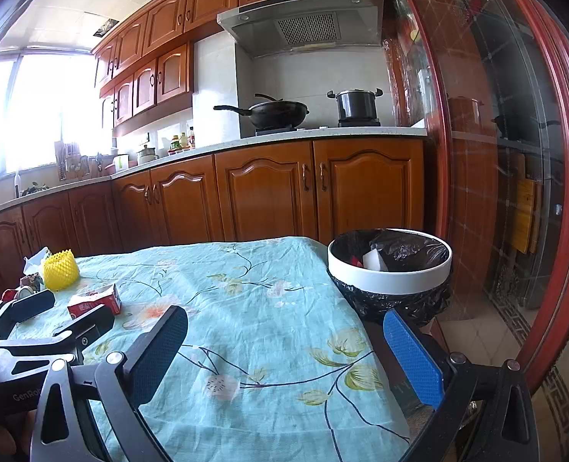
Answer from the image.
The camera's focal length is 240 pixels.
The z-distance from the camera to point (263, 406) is 136 millimetres.
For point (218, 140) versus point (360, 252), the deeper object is point (218, 140).
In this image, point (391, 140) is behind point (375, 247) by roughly 388 millimetres.
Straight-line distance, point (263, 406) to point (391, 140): 930 millimetres.
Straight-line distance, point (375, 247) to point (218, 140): 1208 millimetres.
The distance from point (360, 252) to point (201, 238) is 946 millimetres.
